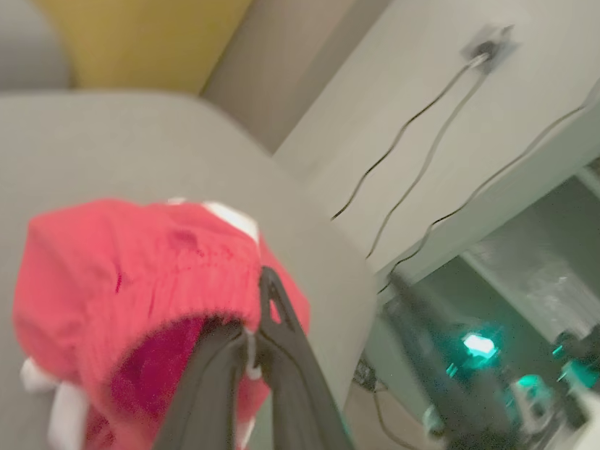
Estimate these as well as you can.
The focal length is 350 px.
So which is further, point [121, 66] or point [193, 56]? point [193, 56]
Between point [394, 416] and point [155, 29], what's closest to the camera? point [155, 29]
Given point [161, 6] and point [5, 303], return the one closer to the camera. point [5, 303]
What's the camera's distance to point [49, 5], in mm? about 568 mm
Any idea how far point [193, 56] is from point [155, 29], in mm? about 143 mm
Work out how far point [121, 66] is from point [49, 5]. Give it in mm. about 158 mm
